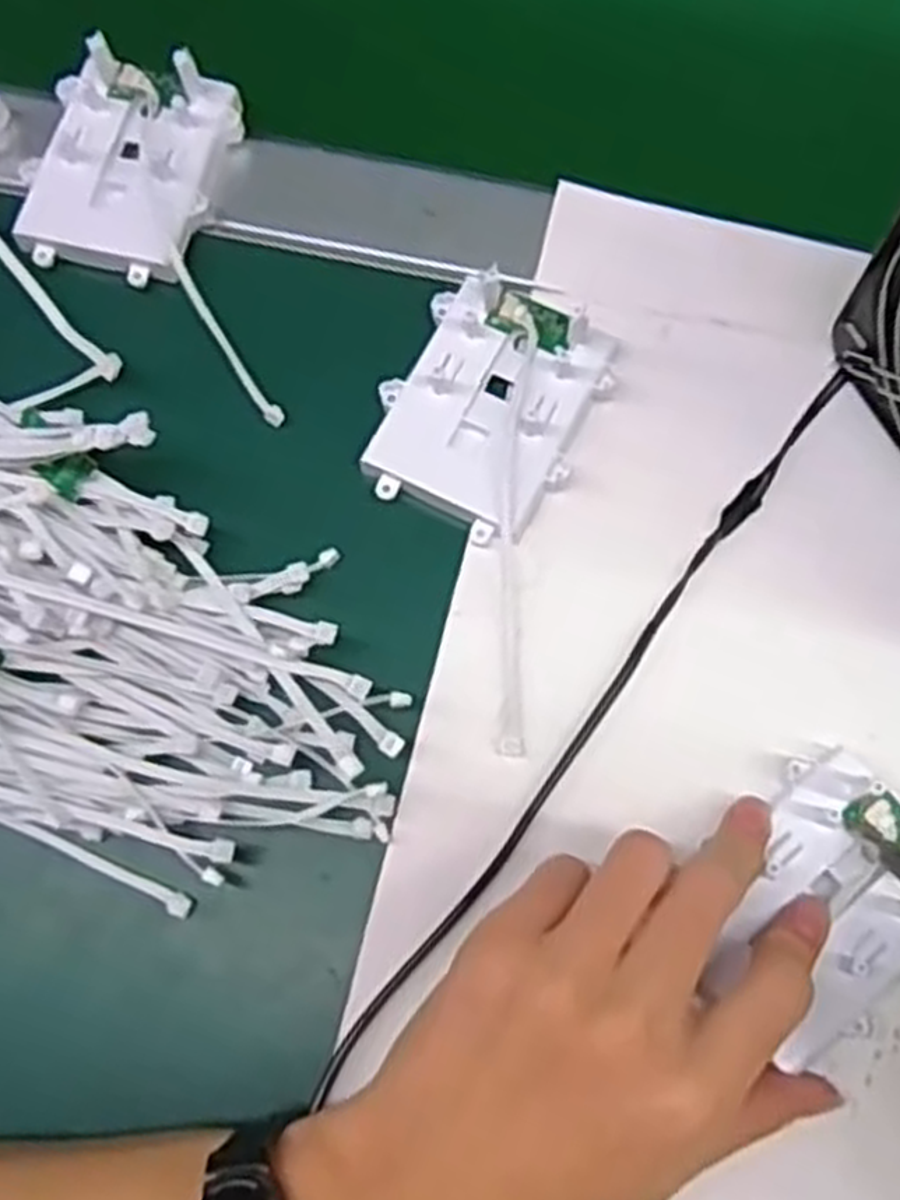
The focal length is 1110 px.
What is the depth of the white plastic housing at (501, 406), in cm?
38.0
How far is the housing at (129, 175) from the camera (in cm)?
41.3
